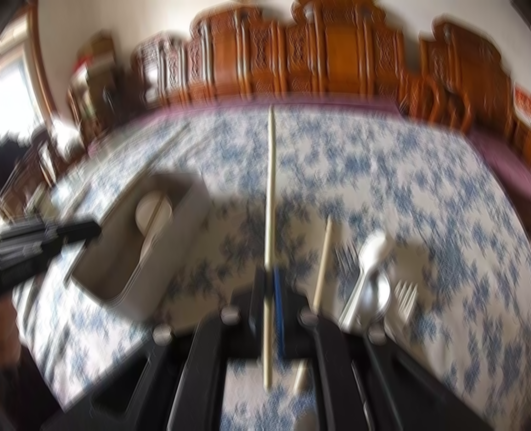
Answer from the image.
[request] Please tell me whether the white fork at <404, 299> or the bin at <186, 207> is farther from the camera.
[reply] The bin lies farther out.
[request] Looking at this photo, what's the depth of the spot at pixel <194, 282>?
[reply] It's about 0.216 m away.
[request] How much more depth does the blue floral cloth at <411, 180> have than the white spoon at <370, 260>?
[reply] About 0.108 m further away.
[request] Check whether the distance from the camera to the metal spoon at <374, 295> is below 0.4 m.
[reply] yes
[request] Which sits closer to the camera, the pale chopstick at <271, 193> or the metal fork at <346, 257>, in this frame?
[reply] That's the pale chopstick.
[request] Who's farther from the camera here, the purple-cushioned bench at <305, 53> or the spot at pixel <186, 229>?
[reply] The purple-cushioned bench at <305, 53> is further.
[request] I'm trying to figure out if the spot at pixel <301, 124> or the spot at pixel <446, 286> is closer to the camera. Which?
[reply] It's the spot at pixel <446, 286>.
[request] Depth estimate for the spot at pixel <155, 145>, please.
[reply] Approximately 0.539 m.
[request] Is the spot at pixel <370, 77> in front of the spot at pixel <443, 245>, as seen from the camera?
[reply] no
